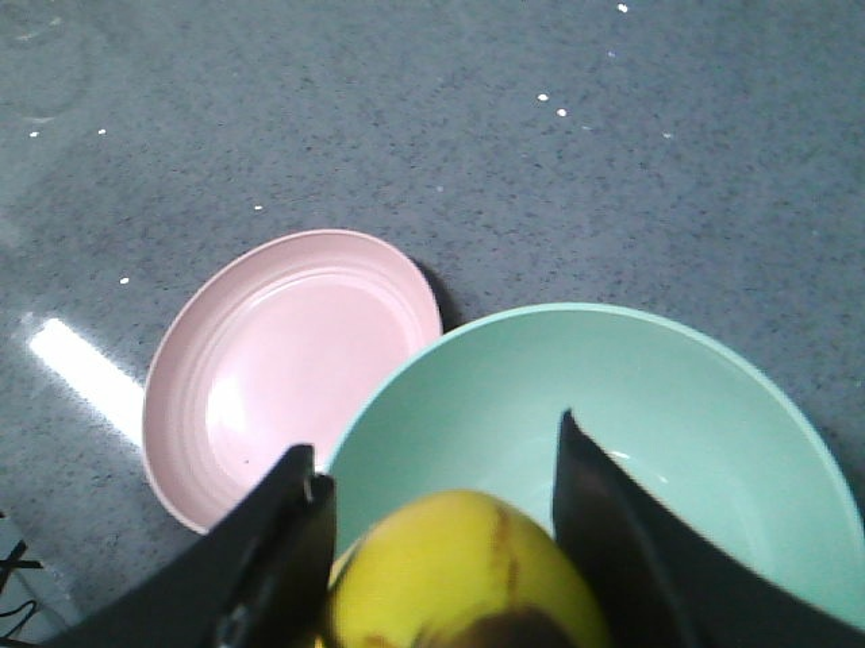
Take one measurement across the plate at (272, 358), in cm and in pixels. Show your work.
Real span ≈ 19.7 cm
Edge pixels: (156, 494), (382, 242)
Span in pixels = sqrt((382 - 156)^2 + (494 - 242)^2) = 338 px
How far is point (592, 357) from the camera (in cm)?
28.8
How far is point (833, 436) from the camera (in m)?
0.310
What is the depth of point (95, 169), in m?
0.594
